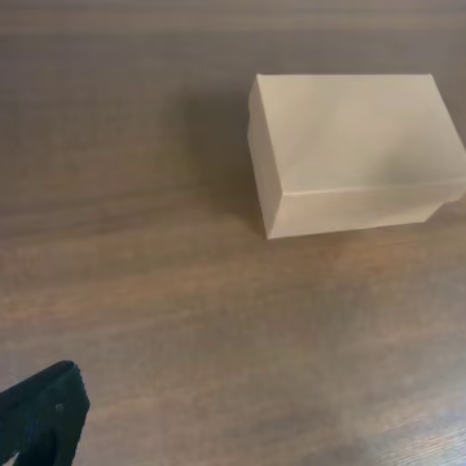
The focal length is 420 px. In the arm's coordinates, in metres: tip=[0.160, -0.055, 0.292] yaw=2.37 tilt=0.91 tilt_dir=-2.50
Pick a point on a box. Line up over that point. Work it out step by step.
Box: at (359, 154)
Going straight down, the gripper lands at: (223, 418)
Error right in the picture ≈ 0.102 m
Error up in the picture ≈ 0.222 m
Picture right, in the arm's axes = (cos(yaw), sin(yaw)) = (cos(2.37), sin(2.37)) = (-0.717, 0.697)
Picture up, in the arm's axes = (-sin(yaw), cos(yaw)) = (-0.697, -0.717)
Move = error right × picture right + error up × picture up = 0.102 × (-0.717, 0.697) + 0.222 × (-0.697, -0.717) = (-0.228, -0.088) m
New position = tip + move = (0.160, -0.055) + (-0.228, -0.088) = (-0.068, -0.143) m
Distance to move = √((-0.228)² + (-0.088)²) = 0.244 m
Lined up to begin with (within 0.02 m)? 0.244 ≥ 0.02, so no
